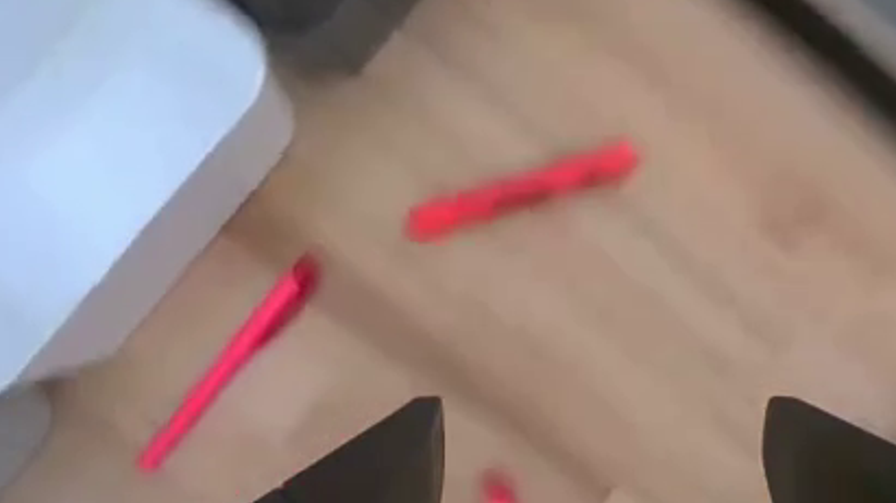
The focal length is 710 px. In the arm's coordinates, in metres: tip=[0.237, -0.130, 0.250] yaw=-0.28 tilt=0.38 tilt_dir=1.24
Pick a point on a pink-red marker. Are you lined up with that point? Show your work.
Pink-red marker: at (498, 495)
Going straight down, the gripper lands at: (555, 352)
Error right in the image ≈ -0.030 m
Error up in the image ≈ -0.075 m
Image right, in the arm's axes = (cos(yaw), sin(yaw)) = (cos(-0.28), sin(-0.28)) = (0.961, -0.276)
Image up, in the arm's axes = (-sin(yaw), cos(yaw)) = (0.276, 0.961)
Move = error right * image right + error up * image up = -0.030 * (0.961, -0.276) + (-0.075) * (0.276, 0.961) = (-0.050, -0.064) m
New position = tip + move = (0.237, -0.130) + (-0.050, -0.064) = (0.187, -0.194) m
Distance to move = sqrt((-0.050)^2 + (-0.064)^2) = 0.081 m
Lined up (within 0.02 m)? 0.081 >= 0.02, so no
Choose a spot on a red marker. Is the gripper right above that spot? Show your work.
Red marker: at (295, 288)
Going straight down, the gripper lands at: (555, 352)
Error right in the image ≈ -0.134 m
Error up in the image ≈ 0.032 m
Image right, in the arm's axes = (cos(yaw), sin(yaw)) = (cos(-0.28), sin(-0.28)) = (0.961, -0.276)
Image up, in the arm's axes = (-sin(yaw), cos(yaw)) = (0.276, 0.961)
Move = error right * image right + error up * image up = -0.134 * (0.961, -0.276) + 0.032 * (0.276, 0.961) = (-0.120, 0.068) m
New position = tip + move = (0.237, -0.130) + (-0.120, 0.068) = (0.117, -0.062) m
Distance to move = sqrt((-0.120)^2 + 0.068^2) = 0.138 m
Lined up (within 0.02 m)? 0.138 >= 0.02, so no
